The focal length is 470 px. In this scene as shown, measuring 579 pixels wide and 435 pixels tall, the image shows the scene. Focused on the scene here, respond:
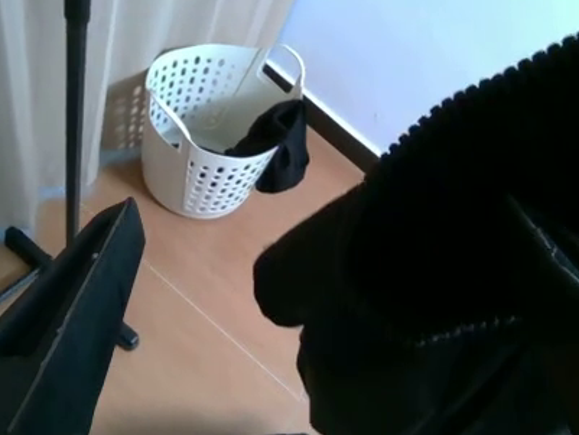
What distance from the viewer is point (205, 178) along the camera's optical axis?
44.56 inches

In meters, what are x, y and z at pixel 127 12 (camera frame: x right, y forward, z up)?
(-0.323, 0.950, 0.409)

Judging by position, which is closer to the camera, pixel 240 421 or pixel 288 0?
pixel 240 421

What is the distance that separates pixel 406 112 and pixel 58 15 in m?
1.039

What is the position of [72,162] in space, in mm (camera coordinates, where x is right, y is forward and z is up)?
(-334, 726, 84)

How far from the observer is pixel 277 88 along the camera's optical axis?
132.7 centimetres

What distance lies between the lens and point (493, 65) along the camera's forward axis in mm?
1318

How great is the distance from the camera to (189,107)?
4.468 feet

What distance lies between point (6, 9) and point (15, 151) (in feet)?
0.969

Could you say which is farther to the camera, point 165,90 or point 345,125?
point 345,125

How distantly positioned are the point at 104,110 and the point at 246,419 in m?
0.806

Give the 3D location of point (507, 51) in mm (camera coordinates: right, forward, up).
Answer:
(581, 1279, 443)

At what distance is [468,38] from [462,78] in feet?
0.370

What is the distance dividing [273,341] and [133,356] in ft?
1.145

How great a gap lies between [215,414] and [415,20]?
3.869 ft

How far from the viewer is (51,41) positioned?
889 mm

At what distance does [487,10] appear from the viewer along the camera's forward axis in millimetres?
1255

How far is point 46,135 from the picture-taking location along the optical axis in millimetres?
1080

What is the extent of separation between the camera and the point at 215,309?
1.215 m

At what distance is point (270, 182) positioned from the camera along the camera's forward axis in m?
1.242
